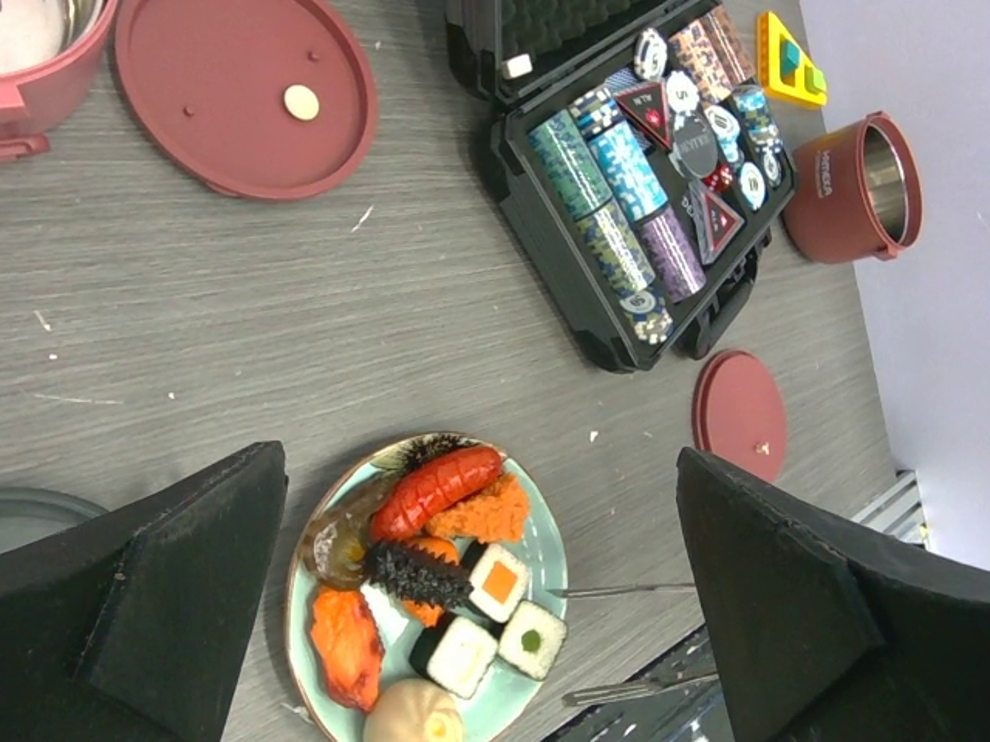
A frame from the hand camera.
In a mirrored copy of this image, which would be further left, the sushi roll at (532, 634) or the red inner lid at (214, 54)?
=> the sushi roll
If the robot shifts sideways to the camera's right, does it go away from or toward the red inner lid?
=> away from
